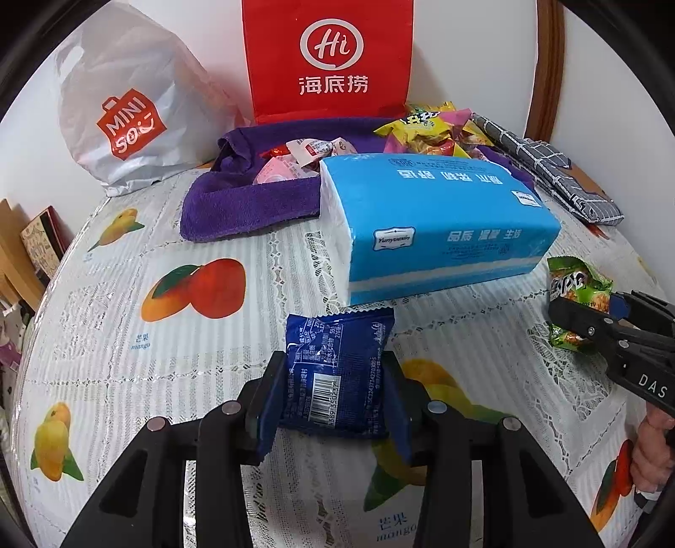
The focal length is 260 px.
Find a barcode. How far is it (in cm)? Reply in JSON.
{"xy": [327, 385], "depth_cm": 10.3}
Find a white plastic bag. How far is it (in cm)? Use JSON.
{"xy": [144, 115], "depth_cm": 20.2}
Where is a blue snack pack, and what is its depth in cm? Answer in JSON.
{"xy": [333, 366], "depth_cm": 10.6}
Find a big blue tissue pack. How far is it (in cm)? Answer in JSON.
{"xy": [409, 223], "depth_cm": 10.8}
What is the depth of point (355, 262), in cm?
11.6
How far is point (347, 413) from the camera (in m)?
0.10
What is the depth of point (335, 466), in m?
0.09
